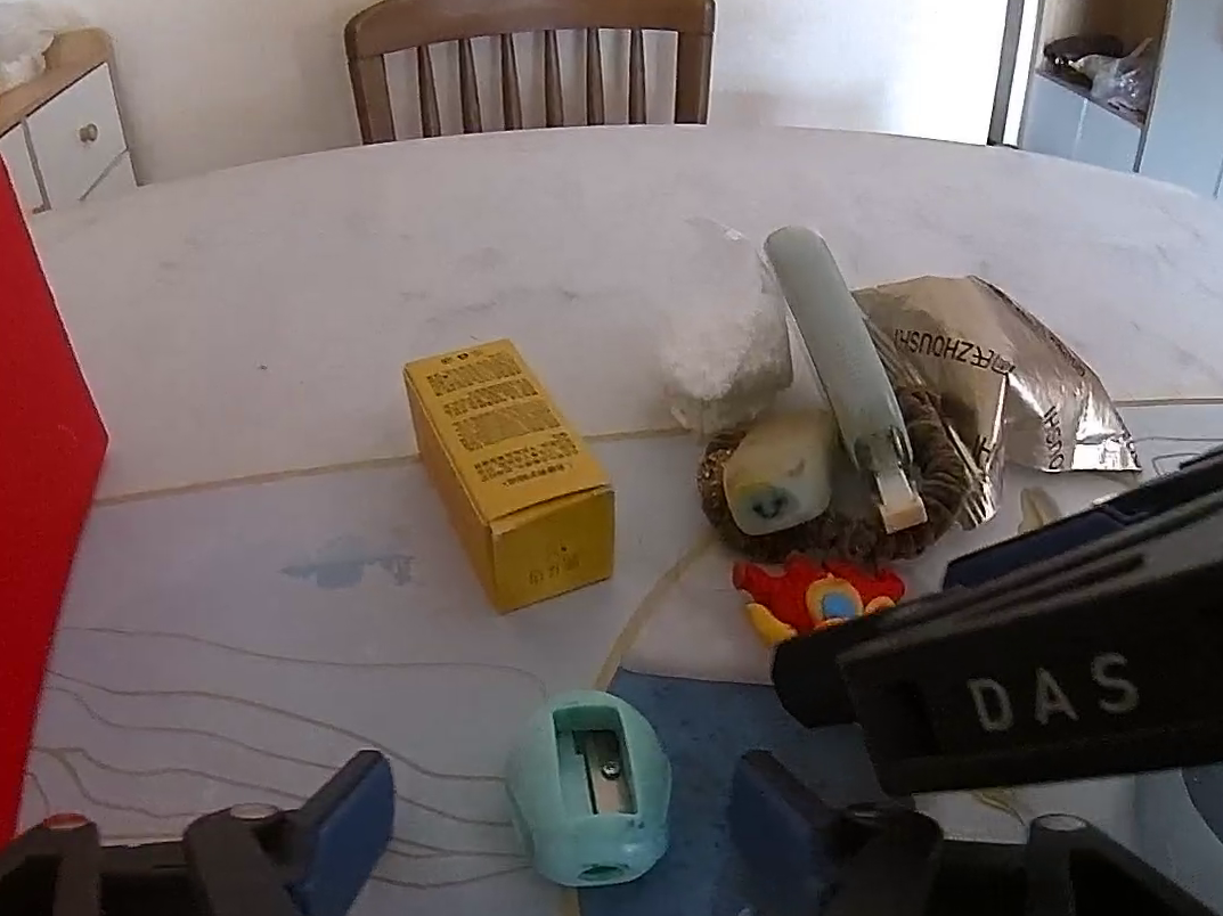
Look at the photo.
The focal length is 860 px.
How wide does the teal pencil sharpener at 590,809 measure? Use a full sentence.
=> Width-wise, the teal pencil sharpener at 590,809 comes in at 2.9 centimetres.
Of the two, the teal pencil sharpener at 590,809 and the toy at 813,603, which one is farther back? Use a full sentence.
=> In terms of distance to the camera, between the teal pencil sharpener at 590,809 and the toy at 813,603 the larger belongs to the toy.
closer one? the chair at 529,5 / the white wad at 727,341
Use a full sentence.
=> Comparing how far the chair at 529,5 and the white wad at 727,341 are from the camera, the nearer is the white wad.
